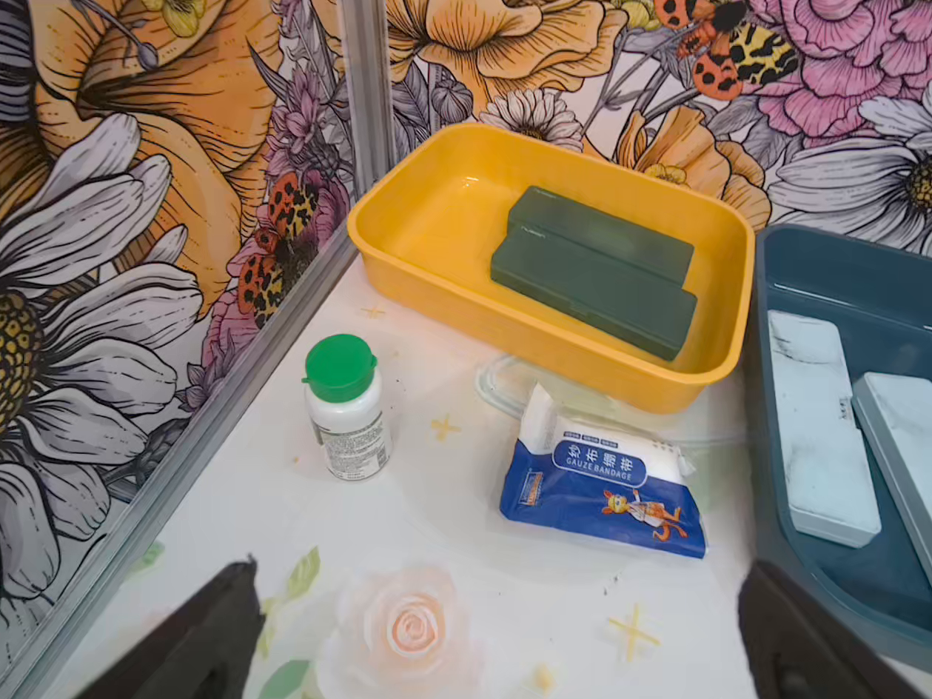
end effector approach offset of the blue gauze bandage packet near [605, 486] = 19.2 cm
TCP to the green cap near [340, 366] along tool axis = 18.7 cm
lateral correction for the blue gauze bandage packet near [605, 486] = right
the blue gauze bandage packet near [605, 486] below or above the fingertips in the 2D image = above
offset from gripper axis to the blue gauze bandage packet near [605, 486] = right 7.0 cm / down 16.8 cm
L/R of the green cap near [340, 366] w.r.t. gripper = left
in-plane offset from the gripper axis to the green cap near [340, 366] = left 9.7 cm / down 7.3 cm
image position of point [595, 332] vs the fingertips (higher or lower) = higher
